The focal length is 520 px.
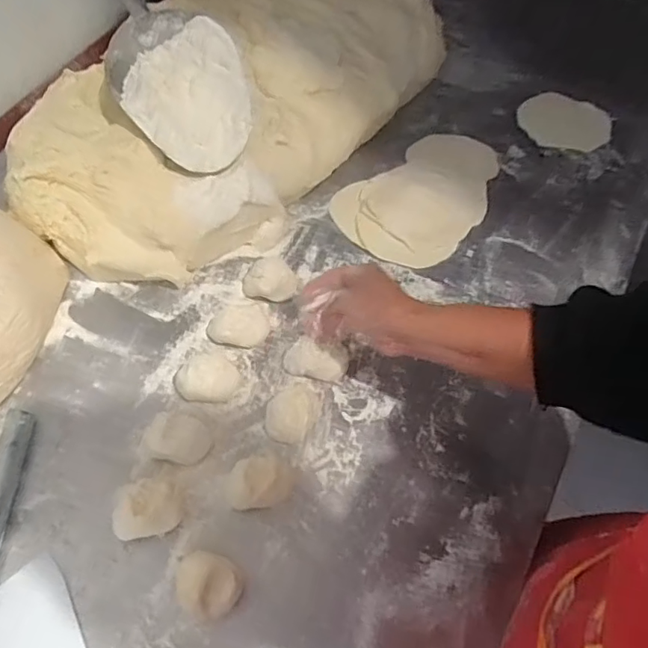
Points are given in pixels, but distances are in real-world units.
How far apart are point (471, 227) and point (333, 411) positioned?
1.038 ft

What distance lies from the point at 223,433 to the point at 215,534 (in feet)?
0.324

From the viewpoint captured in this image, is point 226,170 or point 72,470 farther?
point 226,170

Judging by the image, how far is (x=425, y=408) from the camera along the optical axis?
1.898 feet

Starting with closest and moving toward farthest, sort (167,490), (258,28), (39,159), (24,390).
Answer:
1. (167,490)
2. (24,390)
3. (39,159)
4. (258,28)

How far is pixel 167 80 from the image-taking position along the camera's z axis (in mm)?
599

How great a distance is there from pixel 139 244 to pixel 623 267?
0.594 meters

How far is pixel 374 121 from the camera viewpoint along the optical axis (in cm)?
71.8

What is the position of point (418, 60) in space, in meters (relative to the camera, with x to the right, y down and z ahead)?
(0.127, -0.379, 0.803)

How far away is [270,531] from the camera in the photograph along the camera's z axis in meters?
0.481

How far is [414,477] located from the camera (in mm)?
539

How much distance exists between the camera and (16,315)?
498 millimetres

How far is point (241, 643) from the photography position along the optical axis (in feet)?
1.419

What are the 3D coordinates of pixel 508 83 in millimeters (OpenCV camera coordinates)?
(275, -370, 885)

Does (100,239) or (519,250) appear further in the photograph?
(519,250)

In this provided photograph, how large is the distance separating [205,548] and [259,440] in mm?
118

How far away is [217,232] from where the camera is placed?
583mm

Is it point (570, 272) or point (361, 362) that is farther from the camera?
point (570, 272)

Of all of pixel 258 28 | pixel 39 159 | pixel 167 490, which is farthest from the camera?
pixel 258 28

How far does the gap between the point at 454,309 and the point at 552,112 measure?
536mm

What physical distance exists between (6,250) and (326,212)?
1.280ft

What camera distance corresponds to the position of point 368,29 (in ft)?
2.381

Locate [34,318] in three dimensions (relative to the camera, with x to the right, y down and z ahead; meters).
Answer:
(-0.310, -0.005, 0.514)
